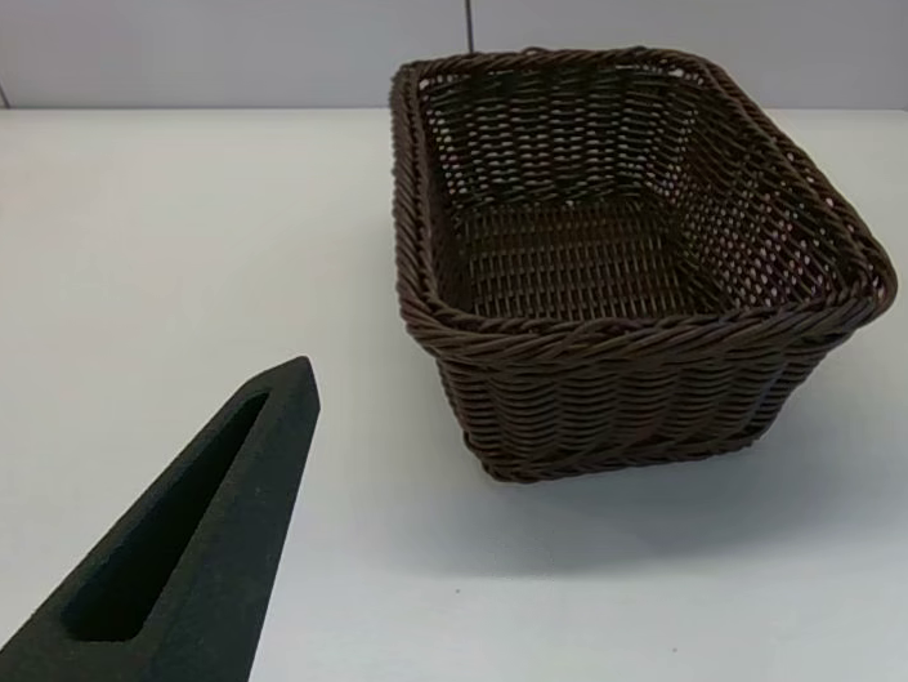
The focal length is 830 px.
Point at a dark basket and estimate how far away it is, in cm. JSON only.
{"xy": [642, 263], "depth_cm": 48.8}
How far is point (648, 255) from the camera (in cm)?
49.2
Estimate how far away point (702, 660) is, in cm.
29.4
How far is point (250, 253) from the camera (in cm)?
52.1
